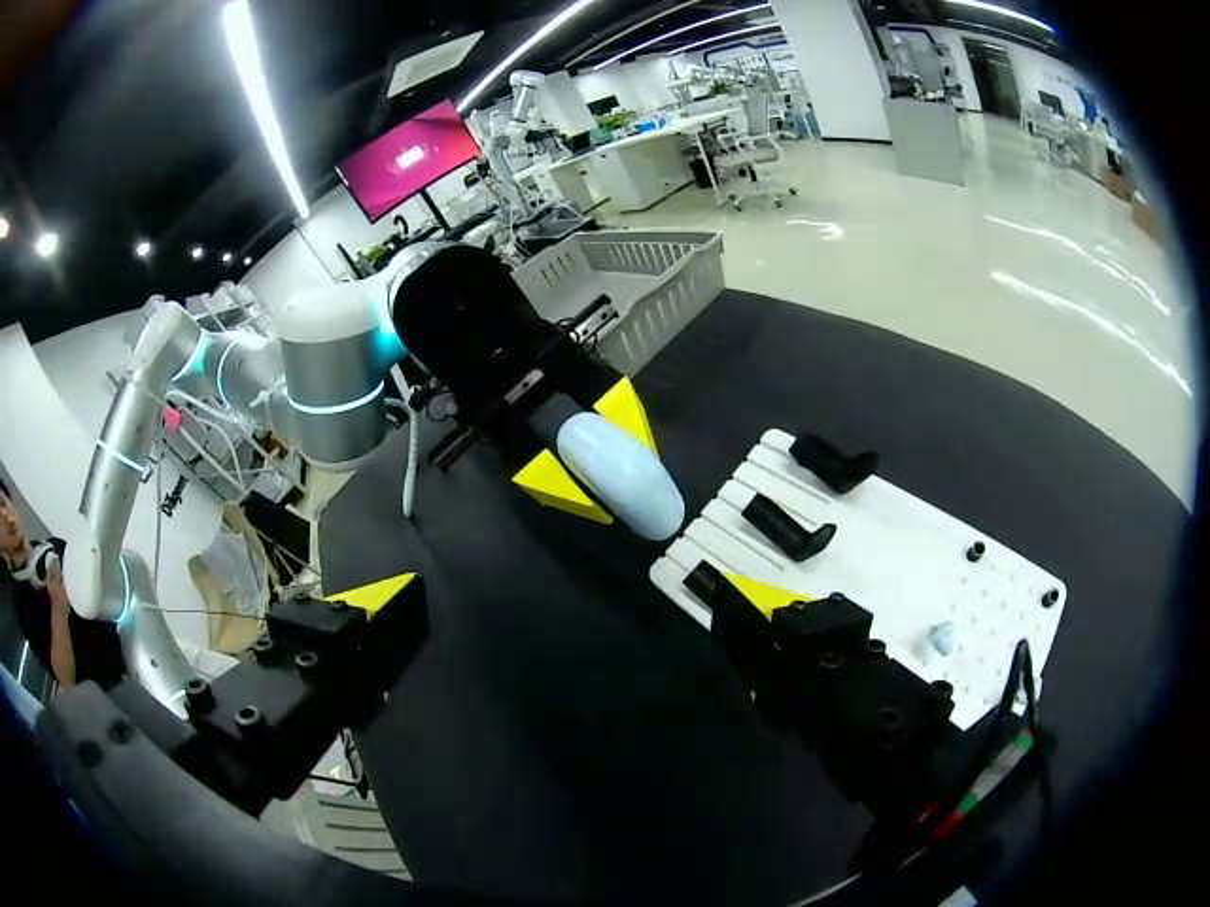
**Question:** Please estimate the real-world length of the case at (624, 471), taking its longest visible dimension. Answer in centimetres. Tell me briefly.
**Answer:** Measured along its longest side, the case at (624, 471) is about 6 cm.

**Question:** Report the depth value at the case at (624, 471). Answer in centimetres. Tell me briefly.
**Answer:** Relative to the camera, the case at (624, 471) sits at a depth of 13 cm.

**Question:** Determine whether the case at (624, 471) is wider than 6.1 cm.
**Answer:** No.

